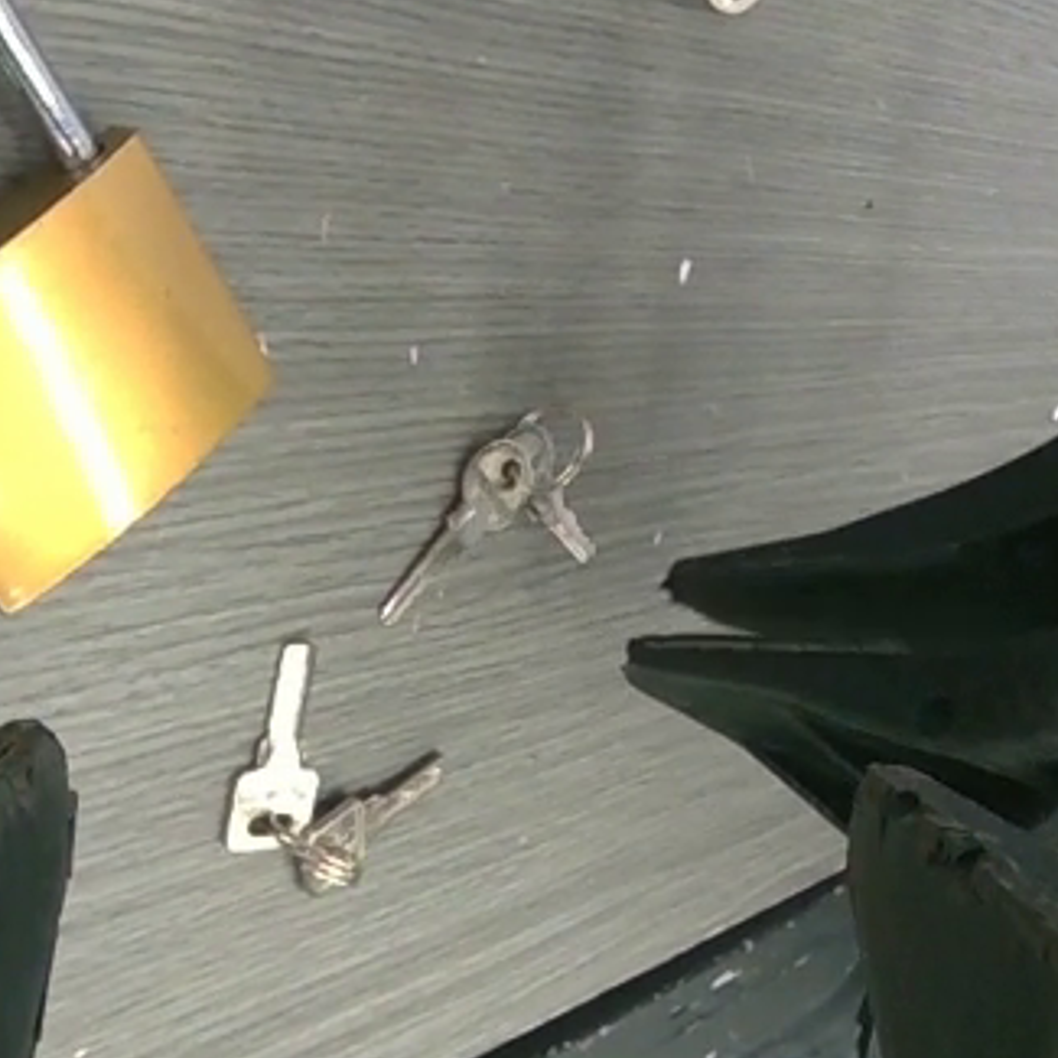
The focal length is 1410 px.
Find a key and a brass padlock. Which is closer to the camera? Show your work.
Key: at (271, 795), depth ≈ 26.6 cm
Brass padlock: at (43, 372), depth ≈ 19.2 cm
Compare the depths: 19.2 < 26.6
Answer: brass padlock
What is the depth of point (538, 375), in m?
0.288
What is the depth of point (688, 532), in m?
0.344
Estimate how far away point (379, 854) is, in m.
0.297
